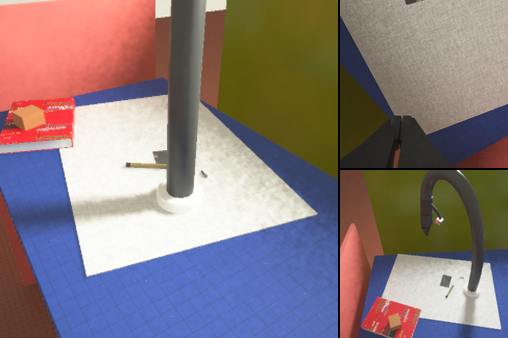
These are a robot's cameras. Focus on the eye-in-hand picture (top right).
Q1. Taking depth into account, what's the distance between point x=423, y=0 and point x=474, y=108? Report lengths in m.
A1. 0.29 m.

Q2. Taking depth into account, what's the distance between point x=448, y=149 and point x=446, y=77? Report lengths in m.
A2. 0.22 m.

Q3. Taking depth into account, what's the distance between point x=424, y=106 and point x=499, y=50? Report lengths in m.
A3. 0.22 m.

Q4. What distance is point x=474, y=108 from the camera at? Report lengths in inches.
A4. 16 in.

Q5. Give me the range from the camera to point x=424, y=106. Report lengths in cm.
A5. 40 cm.

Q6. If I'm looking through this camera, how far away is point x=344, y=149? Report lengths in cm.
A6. 55 cm.

